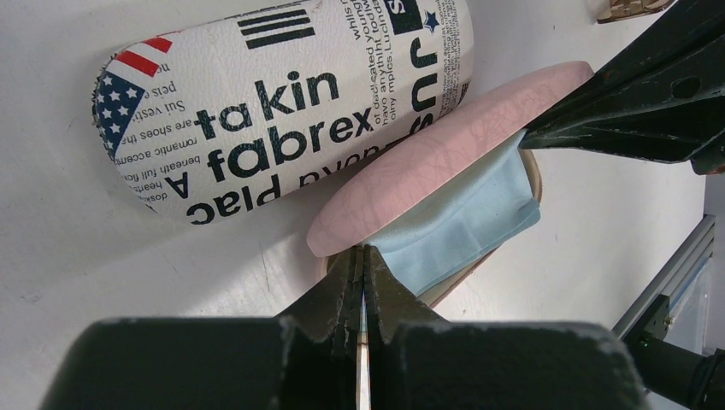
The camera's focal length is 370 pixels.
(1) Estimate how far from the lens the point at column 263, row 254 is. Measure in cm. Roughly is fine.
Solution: Roughly 16 centimeters.
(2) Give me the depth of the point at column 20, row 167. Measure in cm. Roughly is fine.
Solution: Roughly 11 centimeters.
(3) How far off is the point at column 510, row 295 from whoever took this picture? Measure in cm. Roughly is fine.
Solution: Roughly 29 centimeters.
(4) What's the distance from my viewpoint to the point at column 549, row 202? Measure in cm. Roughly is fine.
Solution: Roughly 30 centimeters.
